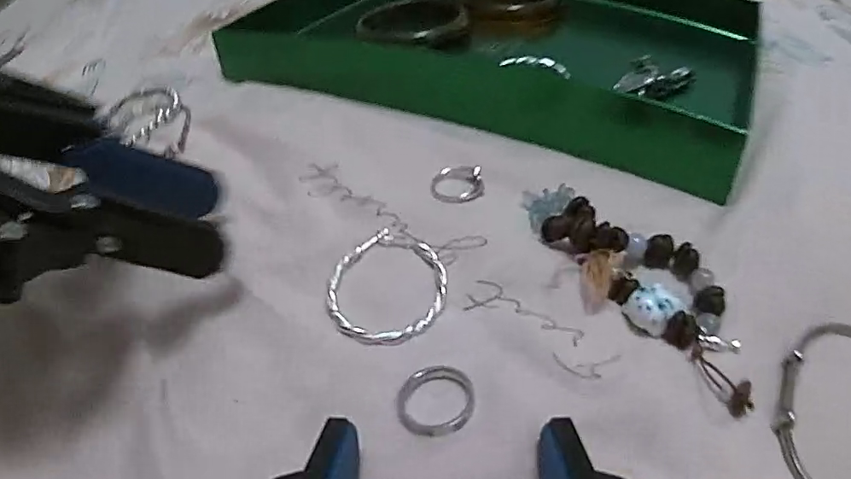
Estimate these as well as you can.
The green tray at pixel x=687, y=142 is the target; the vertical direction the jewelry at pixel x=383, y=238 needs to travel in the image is up.
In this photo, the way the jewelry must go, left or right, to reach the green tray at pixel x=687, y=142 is right.
